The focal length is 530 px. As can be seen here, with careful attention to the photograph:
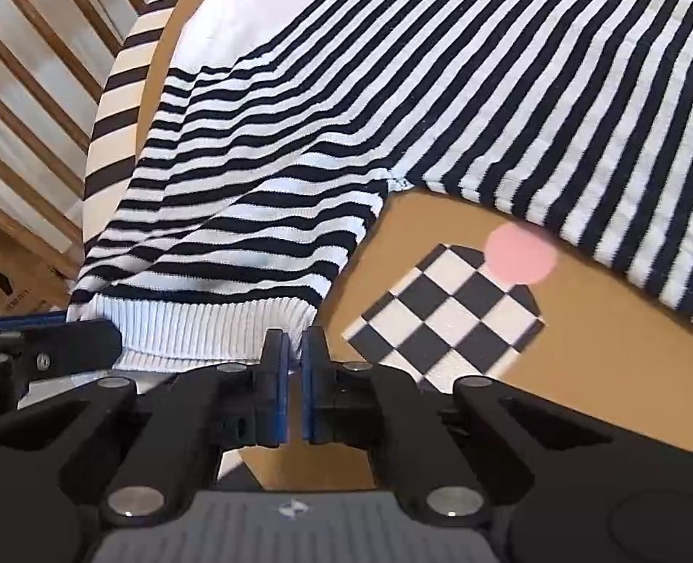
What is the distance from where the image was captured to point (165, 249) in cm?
20.3

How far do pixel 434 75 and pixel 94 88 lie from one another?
0.502 m

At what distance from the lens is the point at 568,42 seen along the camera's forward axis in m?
0.220

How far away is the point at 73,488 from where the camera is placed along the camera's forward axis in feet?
0.202

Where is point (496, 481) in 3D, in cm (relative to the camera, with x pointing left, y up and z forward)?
(-2.2, -2.9, 7.3)

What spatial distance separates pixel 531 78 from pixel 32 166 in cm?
106.4

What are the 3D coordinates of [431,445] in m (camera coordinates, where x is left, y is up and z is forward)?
(-0.012, -0.023, 0.072)

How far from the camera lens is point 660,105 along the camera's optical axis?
18.8cm

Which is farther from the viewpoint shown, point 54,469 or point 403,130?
point 403,130

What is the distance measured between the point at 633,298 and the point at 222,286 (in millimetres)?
139

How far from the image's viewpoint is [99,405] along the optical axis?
0.078 meters

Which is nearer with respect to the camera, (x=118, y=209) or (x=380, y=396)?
(x=380, y=396)

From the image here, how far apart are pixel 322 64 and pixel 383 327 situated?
141 mm

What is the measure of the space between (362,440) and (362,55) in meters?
0.204

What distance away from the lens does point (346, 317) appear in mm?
183

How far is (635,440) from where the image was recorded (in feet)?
0.226

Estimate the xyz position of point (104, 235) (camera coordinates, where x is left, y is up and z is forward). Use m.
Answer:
(0.103, 0.018, 0.216)

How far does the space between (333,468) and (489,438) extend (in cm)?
9.1

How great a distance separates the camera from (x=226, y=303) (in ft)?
0.586

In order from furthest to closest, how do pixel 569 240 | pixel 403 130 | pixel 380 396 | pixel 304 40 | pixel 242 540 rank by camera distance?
pixel 304 40 > pixel 403 130 > pixel 569 240 > pixel 380 396 > pixel 242 540

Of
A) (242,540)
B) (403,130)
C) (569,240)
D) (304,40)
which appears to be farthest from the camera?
(304,40)

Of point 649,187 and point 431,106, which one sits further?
point 431,106

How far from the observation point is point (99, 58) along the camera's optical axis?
37.43 inches
